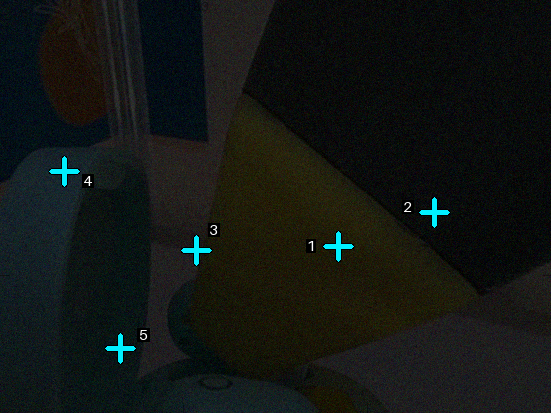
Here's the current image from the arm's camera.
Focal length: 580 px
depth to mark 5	91 mm
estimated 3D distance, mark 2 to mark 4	40 mm
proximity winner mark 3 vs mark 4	mark 4
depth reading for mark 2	65 mm
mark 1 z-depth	68 mm
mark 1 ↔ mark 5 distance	43 mm
